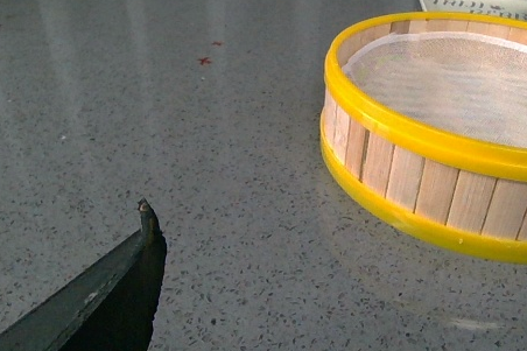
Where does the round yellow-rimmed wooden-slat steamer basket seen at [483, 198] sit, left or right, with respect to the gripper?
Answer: It's right for the round yellow-rimmed wooden-slat steamer basket.
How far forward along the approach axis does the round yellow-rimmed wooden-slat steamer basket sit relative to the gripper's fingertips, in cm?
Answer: I'd say 10.5 cm.
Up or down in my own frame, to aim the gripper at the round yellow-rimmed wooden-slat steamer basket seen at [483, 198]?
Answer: Move down.
